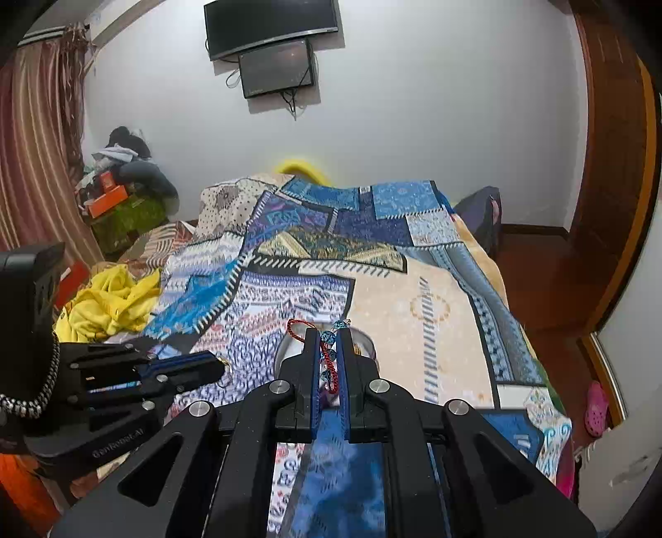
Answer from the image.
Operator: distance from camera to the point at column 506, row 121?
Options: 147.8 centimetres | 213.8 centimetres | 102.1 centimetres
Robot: 102.1 centimetres
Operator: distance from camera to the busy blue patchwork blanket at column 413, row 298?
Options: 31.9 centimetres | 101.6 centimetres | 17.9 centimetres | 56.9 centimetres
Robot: 31.9 centimetres
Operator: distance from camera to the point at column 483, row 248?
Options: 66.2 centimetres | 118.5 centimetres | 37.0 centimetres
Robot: 118.5 centimetres
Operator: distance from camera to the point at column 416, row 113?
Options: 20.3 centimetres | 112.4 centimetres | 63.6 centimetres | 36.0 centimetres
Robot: 112.4 centimetres
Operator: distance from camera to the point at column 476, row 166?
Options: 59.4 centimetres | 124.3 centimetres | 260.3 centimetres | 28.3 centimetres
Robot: 124.3 centimetres
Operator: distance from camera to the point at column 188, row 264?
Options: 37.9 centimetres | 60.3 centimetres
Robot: 60.3 centimetres
